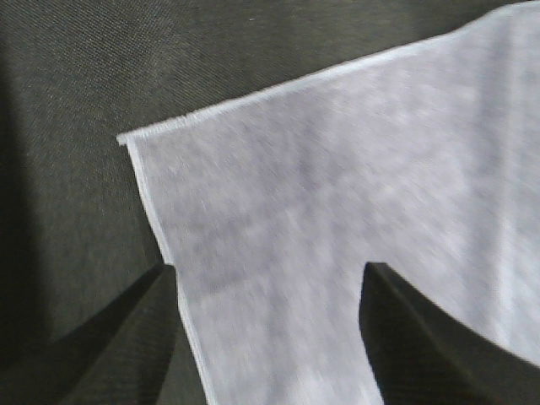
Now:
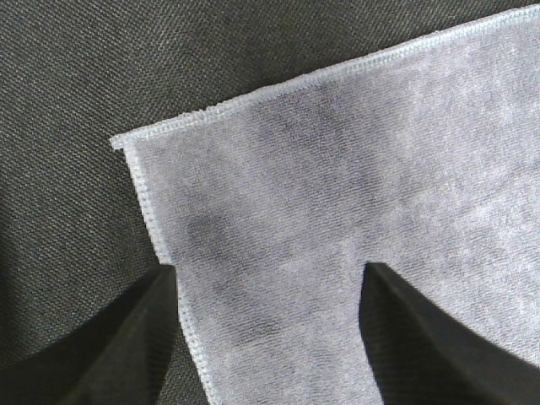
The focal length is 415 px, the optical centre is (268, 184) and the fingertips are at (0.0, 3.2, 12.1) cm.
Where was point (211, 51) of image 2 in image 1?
[190, 77]
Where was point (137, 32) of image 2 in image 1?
[137, 63]
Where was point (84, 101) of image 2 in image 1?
[97, 112]
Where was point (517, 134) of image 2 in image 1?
[411, 133]
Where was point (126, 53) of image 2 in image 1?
[129, 78]
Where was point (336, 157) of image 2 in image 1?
[282, 150]
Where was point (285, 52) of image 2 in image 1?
[243, 77]
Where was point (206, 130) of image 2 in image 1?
[187, 132]
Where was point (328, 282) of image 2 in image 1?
[279, 243]
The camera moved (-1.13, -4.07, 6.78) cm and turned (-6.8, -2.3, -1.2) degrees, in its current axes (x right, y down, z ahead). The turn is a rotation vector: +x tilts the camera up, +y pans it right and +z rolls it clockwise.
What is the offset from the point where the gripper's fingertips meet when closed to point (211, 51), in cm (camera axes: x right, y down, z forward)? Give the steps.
Same point in image 1: (190, 77)
Lens distortion: small
Corrected for the turn = (190, 77) rotated by (6.8, 2.3, 1.2) degrees = (207, 22)
Parallax in y = 22 - 51 = -29 px
Pixels from centre = 22 - 184 = -162 px
Depth = (focal length × move down - pixels from centre × move ahead) / parallax = (415 × (-4.07) - (-162) × 6.78) / (-29) = (-1689.05 - (-1098.36)) / (-29) = -590.69 / (-29) = 20.4 cm
Right of the camera = (x - centre x) × depth / focal length = (211 - 268) × 20.4 / 415 = -2.8 cm
Down from the camera = (y - centre y) × depth / focal length = (51 - 184) × 20.4 / 415 = -6.5 cm
Offset = (right, down, depth) - fingertips = (-2.8, -6.5, 20.4) - (0.0, 3.2, 12.1) = (-2.8, -9.7, 8.3) cm
Would the fingertips close on that exact spot? no
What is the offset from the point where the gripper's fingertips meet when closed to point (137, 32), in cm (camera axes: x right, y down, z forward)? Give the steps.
Same point in image 1: (137, 63)
Lens distortion: small
Corrected for the turn = (137, 63) rotated by (6.8, 2.3, 1.2) degrees = (153, 7)
Parallax in y = 7 - 32 = -25 px
Pixels from centre = 7 - 184 = -177 px
Depth = (focal length × move down - pixels from centre × move ahead) / parallax = (415 × (-4.07) - (-177) × 6.78) / (-25) = (-1689.05 - (-1200.06)) / (-25) = -488.99 / (-25) = 19.6 cm
Right of the camera = (x - centre x) × depth / focal length = (137 - 268) × 19.6 / 415 = -6.2 cm
Down from the camera = (y - centre y) × depth / focal length = (32 - 184) × 19.6 / 415 = -7.2 cm
Offset = (right, down, depth) - fingertips = (-6.2, -7.2, 19.6) - (0.0, 3.2, 12.1) = (-6.2, -10.4, 7.5) cm
Would the fingertips close on that exact spot? no
